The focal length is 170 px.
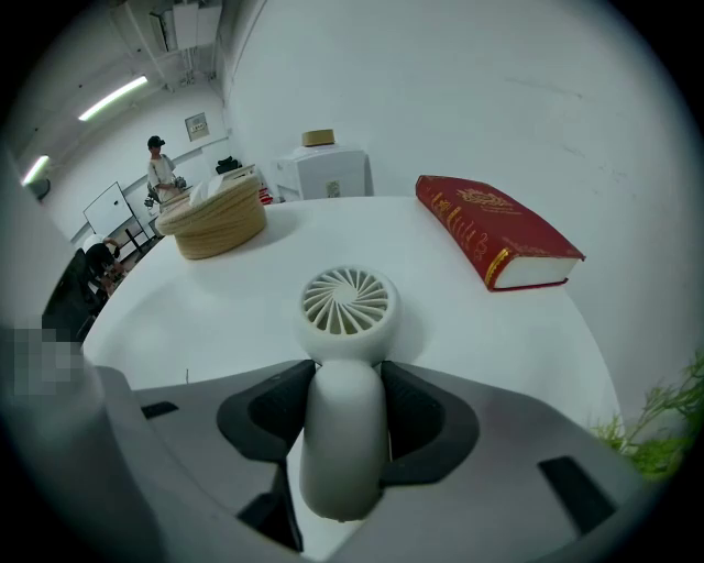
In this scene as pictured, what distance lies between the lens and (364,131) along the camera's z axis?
52.0cm

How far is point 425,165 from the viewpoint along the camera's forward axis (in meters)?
0.424

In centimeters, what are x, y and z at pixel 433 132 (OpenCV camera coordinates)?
(23.5, -41.0, 34.6)

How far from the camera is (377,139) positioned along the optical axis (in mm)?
499

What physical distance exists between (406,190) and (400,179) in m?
0.044

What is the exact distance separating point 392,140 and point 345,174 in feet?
0.666

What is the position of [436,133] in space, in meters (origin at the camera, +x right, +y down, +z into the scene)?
(0.240, -0.404, 0.343)

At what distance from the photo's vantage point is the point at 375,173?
59.4 centimetres

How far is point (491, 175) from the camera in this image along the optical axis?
29.3cm

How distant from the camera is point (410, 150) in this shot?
43.1 cm

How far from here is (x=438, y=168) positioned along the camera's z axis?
0.398 meters

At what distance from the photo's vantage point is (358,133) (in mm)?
551

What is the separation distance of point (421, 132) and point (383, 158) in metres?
0.183
